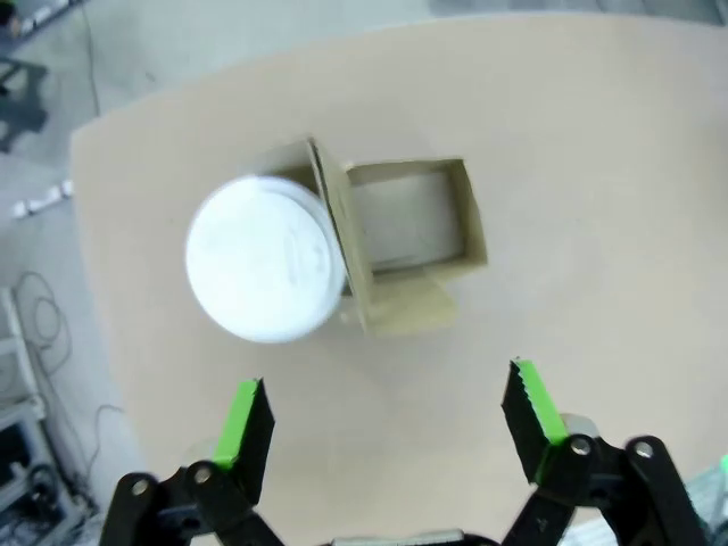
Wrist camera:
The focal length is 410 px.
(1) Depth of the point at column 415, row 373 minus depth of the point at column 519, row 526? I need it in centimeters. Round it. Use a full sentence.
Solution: The range offset of the point at column 415, row 373 beyond the point at column 519, row 526 is 33cm.
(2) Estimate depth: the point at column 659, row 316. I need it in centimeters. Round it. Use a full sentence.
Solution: The point at column 659, row 316 lies at roughly 37cm from the camera.
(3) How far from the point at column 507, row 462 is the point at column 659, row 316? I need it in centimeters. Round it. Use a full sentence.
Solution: Measured in 3D, the distance from the point at column 659, row 316 to the point at column 507, row 462 is 23cm.
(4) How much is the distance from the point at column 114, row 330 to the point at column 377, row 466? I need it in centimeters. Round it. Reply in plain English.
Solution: Straight-line distance, the point at column 114, row 330 to the point at column 377, row 466: 33cm.
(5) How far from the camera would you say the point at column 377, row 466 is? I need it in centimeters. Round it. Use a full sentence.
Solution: The estimated depth of the point at column 377, row 466 from the camera is 40cm.
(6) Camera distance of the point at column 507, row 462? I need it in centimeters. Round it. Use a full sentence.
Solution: The image puts the point at column 507, row 462 at a depth of 39cm.
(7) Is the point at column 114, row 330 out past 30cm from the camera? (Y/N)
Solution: Y.
